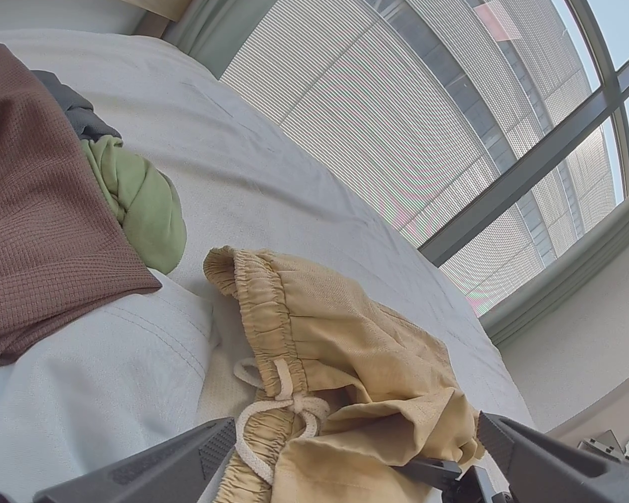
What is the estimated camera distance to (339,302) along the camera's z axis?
0.17m

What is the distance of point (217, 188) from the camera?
329 millimetres

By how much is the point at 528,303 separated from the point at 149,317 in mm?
1909

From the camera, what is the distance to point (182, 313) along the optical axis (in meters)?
0.15

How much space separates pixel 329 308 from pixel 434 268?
3.875 ft

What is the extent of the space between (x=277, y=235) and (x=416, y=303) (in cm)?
38.0

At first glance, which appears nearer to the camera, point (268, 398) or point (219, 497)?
point (219, 497)

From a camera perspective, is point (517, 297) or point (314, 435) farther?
point (517, 297)

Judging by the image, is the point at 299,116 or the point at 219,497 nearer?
the point at 219,497

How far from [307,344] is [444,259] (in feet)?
4.44

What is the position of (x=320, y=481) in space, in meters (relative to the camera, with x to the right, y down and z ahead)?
(-0.001, 0.136, 0.118)

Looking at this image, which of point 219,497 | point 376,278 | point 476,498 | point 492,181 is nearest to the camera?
point 219,497

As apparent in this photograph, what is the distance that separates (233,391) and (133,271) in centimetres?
10.0

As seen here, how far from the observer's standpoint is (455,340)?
1.953 feet

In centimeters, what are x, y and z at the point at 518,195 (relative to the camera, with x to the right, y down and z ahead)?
(100.3, -31.6, 105.2)

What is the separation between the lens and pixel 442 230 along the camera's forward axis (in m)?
1.32

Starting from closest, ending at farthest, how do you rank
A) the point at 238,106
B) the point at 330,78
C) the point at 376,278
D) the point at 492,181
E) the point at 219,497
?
1. the point at 219,497
2. the point at 376,278
3. the point at 238,106
4. the point at 330,78
5. the point at 492,181

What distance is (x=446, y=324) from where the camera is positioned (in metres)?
0.64

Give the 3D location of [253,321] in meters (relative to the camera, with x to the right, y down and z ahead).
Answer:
(-0.039, 0.042, 0.156)

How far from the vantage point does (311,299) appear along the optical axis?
0.16 m

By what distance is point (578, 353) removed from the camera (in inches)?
41.19

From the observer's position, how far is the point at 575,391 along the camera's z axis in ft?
3.13

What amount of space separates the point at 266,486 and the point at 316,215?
445 millimetres
